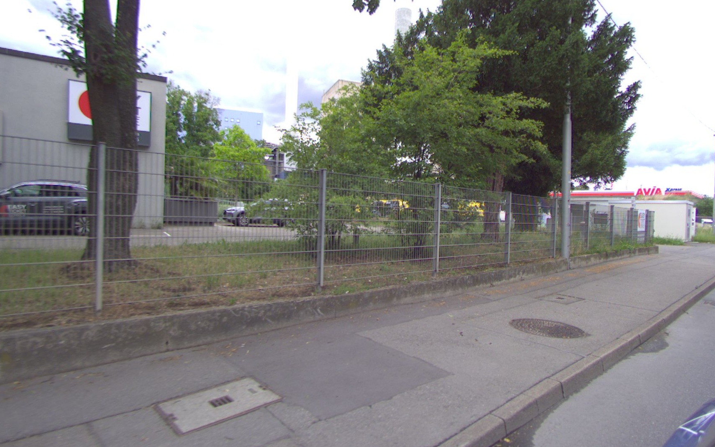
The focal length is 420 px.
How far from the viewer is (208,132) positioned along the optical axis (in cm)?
6021

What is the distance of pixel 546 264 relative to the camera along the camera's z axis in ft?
31.6

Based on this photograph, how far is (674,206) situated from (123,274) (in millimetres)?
35127

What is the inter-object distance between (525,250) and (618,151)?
10.2 meters

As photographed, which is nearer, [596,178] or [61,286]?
[61,286]

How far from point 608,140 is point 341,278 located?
16013 mm

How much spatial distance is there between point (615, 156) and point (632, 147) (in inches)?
55.8

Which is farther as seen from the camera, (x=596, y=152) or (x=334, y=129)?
(x=596, y=152)

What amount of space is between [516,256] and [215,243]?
266 inches

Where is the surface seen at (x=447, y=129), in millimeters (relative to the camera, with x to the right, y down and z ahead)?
(1801, -1825, 8360)

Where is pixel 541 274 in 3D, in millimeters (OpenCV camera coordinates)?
(4157, 1097, 9448)

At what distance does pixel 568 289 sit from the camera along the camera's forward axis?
8.13m

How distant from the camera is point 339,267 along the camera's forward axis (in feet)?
22.5

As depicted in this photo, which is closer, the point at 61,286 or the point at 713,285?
the point at 61,286

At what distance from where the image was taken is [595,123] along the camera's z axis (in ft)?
39.3

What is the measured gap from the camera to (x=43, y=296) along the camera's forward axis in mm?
4041

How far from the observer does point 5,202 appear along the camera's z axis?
1153cm

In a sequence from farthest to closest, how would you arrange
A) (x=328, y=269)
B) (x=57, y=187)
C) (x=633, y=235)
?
(x=633, y=235) > (x=328, y=269) > (x=57, y=187)

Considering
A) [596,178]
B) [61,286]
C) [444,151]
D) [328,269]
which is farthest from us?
[596,178]

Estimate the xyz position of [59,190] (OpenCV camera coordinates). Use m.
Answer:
(-2.65, -0.28, 3.71)

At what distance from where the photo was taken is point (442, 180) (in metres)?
8.85

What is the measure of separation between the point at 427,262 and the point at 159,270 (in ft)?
15.8

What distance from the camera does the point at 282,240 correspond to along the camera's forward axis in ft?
33.1
